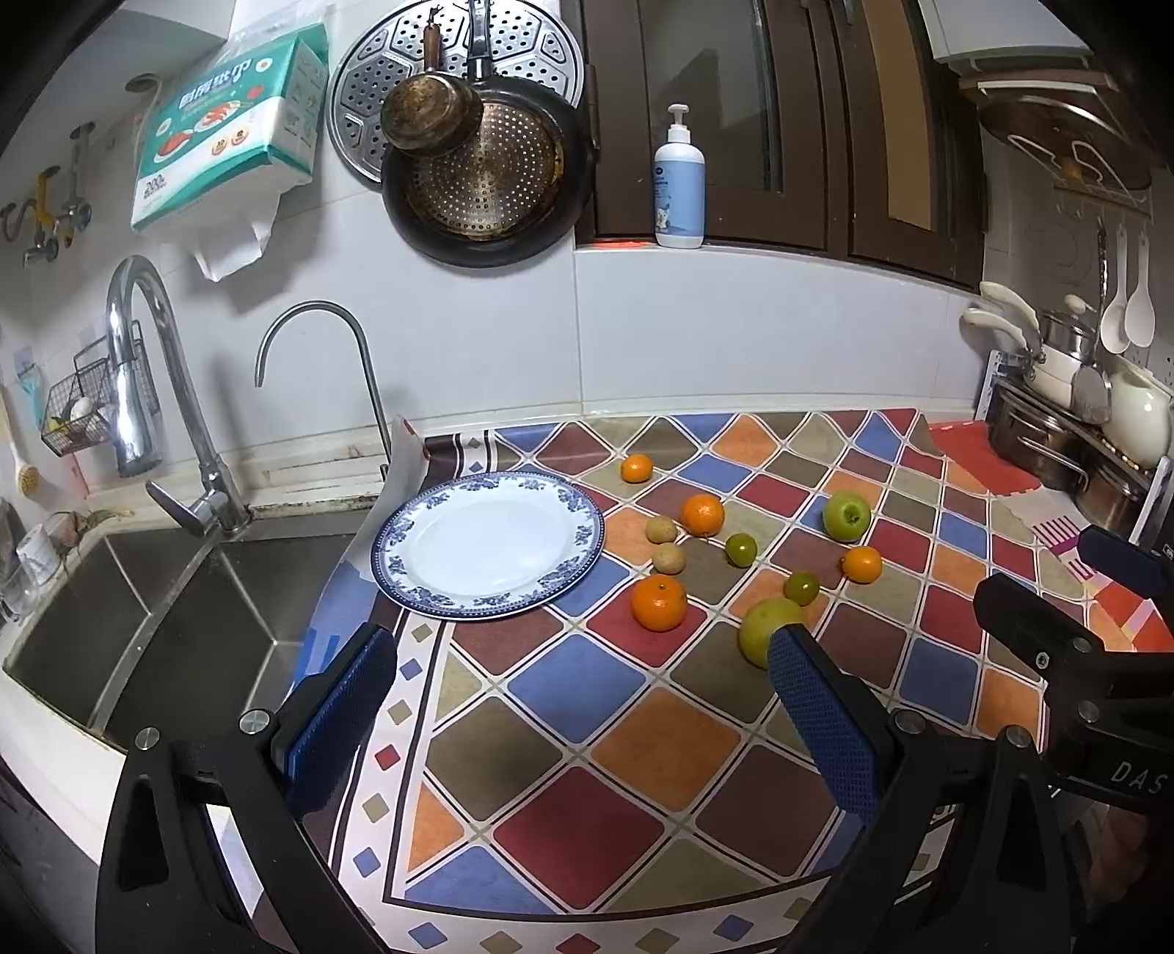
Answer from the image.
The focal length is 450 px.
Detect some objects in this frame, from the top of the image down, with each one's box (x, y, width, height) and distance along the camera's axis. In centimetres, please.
- black frying pan: [381, 0, 216, 268]; 36.7 cm
- white pump bottle: [653, 103, 53, 146]; 40.7 cm
- orange tangerine: [621, 454, 32, 30]; 48.5 cm
- blue and white plate: [372, 471, 232, 149]; 41.4 cm
- green apple: [822, 491, 50, 52]; 37.0 cm
- orange tangerine: [679, 493, 46, 44]; 39.2 cm
- orange tangerine: [841, 546, 42, 38]; 32.8 cm
- orange tangerine: [630, 574, 58, 59]; 30.7 cm
- green apple: [738, 597, 68, 72]; 26.9 cm

